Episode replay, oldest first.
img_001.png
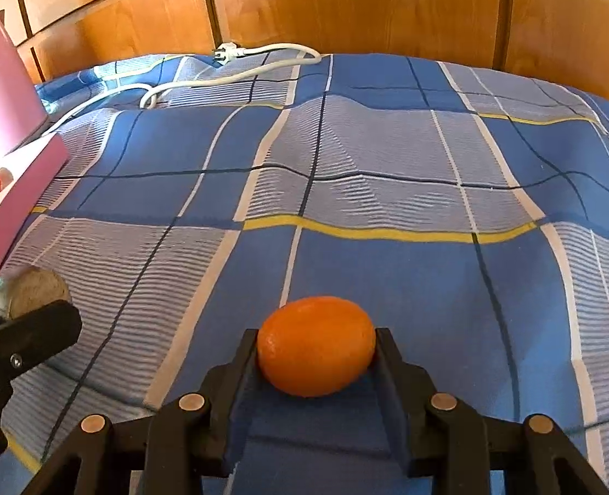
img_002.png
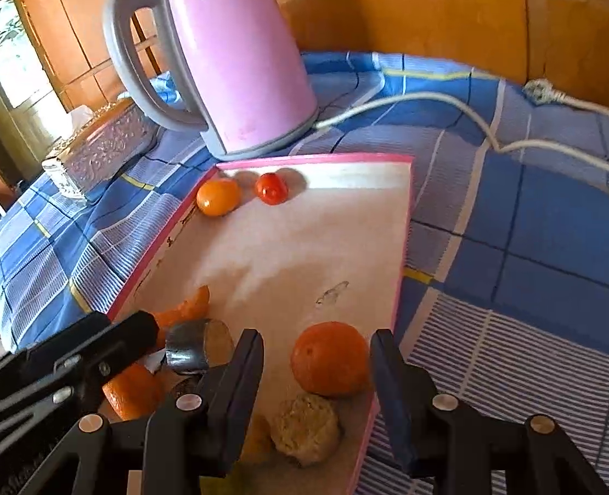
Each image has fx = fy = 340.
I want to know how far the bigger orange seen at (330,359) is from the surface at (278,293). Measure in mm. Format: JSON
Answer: {"answer_mm": 82}
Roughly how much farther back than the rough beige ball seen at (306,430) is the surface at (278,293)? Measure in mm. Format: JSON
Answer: {"answer_mm": 89}
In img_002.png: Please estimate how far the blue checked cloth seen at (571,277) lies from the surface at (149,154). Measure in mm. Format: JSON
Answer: {"answer_mm": 553}
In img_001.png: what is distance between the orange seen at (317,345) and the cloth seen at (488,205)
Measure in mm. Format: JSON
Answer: {"answer_mm": 141}
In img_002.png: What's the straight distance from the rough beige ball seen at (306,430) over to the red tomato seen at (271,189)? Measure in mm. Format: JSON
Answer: {"answer_mm": 193}
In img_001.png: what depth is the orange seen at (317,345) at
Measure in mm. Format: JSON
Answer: {"answer_mm": 98}
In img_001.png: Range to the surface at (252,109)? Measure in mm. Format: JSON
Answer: {"answer_mm": 277}
